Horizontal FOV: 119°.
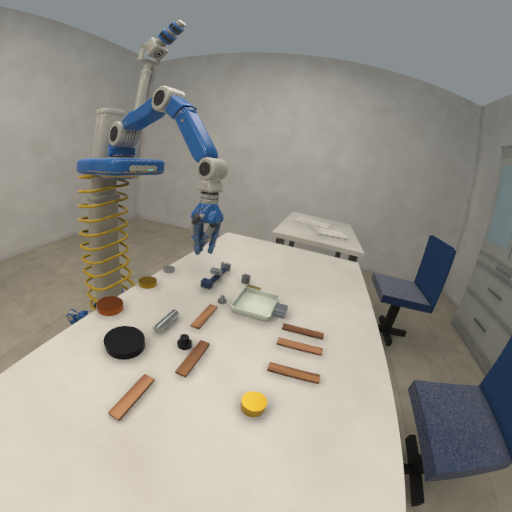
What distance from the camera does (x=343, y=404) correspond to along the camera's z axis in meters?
0.426

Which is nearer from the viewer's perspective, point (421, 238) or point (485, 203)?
point (485, 203)

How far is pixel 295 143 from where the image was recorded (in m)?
3.151

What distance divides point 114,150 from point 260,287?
2.759 feet

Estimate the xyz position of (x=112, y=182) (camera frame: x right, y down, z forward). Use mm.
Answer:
(-700, -359, 1026)

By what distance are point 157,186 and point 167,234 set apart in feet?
3.383

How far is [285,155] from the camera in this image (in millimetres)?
3242

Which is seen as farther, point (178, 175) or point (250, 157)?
point (178, 175)

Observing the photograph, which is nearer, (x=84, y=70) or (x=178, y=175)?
(x=84, y=70)

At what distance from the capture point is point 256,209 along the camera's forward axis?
11.801 feet

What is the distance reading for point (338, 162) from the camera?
10.071ft

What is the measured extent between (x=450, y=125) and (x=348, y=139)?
1635 millimetres

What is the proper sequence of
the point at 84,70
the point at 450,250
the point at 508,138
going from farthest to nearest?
the point at 84,70, the point at 508,138, the point at 450,250

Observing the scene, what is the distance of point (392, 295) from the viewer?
151.8 cm

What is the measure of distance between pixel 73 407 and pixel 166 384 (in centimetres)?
19.6

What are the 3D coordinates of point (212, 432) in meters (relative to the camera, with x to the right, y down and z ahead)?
(-0.074, 0.300, 0.340)

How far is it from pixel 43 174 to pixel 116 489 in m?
3.454

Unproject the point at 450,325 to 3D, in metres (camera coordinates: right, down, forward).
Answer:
(2.202, 0.787, 2.103)

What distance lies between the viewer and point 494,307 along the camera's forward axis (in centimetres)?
145.2

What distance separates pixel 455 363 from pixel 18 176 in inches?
192.97

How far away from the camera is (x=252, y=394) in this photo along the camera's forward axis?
1.354ft

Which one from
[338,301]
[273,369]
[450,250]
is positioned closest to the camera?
[273,369]

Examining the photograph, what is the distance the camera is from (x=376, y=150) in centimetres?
286.4
